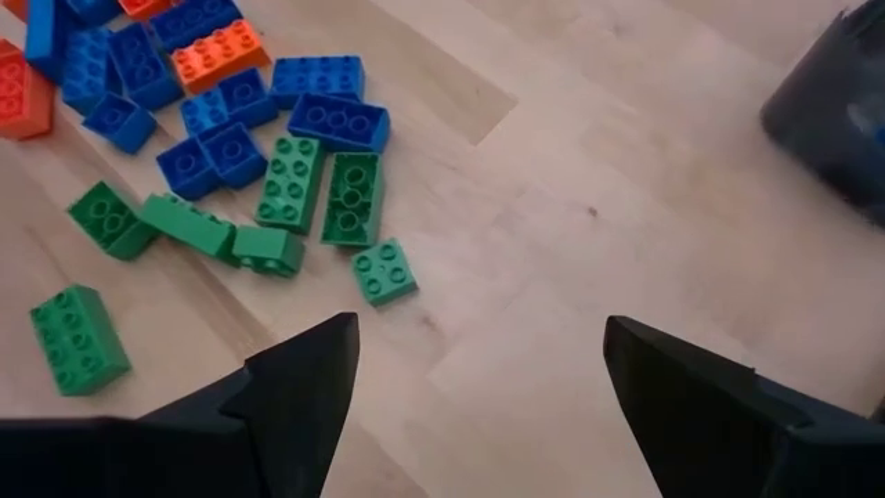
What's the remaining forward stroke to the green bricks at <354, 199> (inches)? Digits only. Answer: 7.6
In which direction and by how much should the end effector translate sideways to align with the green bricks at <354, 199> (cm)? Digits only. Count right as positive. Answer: -7.1
